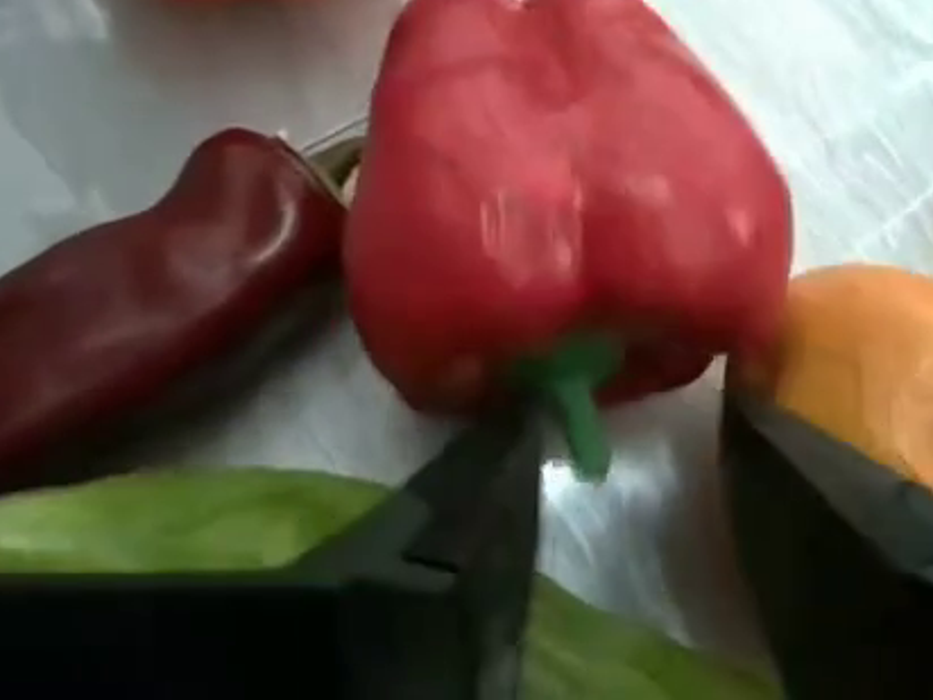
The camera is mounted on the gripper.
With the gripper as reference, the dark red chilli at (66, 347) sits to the left.
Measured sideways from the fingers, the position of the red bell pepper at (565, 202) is 0.9 cm left.
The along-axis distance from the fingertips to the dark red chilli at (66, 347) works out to 0.7 cm.
